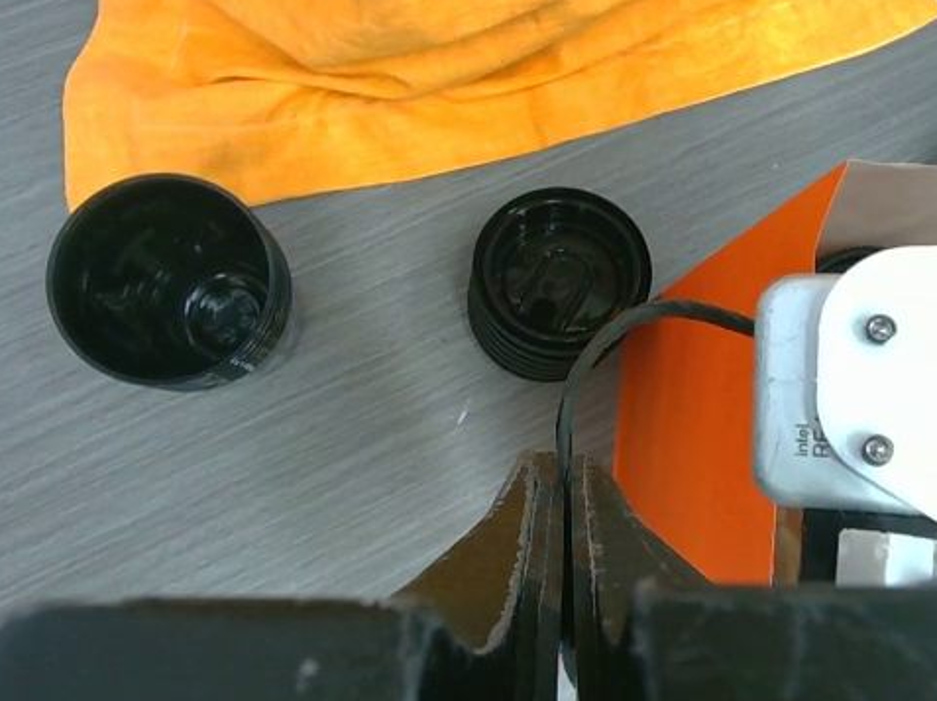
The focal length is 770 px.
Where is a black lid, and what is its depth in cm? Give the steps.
Position in the image: (560, 264)
Endpoints: (479, 342), (620, 208)
Span in the image = sqrt((620 - 479)^2 + (342 - 208)^2) = 195 px
True span ≈ 10.2 cm
Distance = focal length * true span / span in the image = 770 * 10.2 / 195 = 40.3 cm
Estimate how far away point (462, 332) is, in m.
0.454
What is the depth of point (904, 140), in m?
0.515
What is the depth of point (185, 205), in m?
0.336
